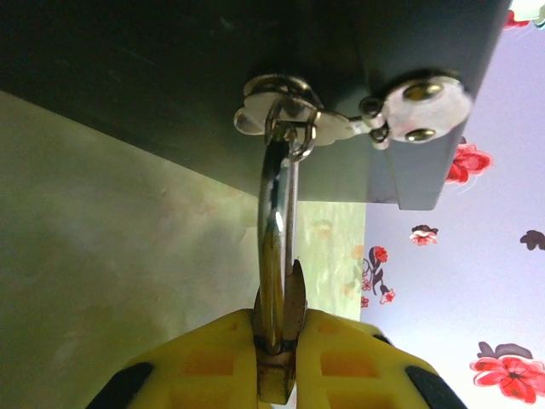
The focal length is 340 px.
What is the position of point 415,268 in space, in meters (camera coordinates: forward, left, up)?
(0.588, -0.253, -0.114)

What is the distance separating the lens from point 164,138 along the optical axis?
90 mm

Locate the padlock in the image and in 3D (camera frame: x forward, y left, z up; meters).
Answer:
(276, 239), at (0.061, -0.001, -0.006)

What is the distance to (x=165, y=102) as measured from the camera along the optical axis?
0.225 ft

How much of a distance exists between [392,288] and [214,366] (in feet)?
1.940

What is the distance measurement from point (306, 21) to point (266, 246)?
3.7cm

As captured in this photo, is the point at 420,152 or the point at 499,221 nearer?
the point at 420,152

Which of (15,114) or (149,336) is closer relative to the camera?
(15,114)

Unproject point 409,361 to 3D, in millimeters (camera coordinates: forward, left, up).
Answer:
(65, -27, -31)

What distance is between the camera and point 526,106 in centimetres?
54.3

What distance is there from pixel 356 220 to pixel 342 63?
17.49 inches

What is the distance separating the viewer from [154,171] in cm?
10.7

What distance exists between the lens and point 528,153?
1.765 feet

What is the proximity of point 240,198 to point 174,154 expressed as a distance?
0.193ft

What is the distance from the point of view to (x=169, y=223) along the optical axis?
0.114 meters

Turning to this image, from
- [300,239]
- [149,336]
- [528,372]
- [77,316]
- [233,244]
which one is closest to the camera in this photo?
[77,316]

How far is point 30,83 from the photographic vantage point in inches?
2.50

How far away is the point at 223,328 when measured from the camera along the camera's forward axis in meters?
0.080
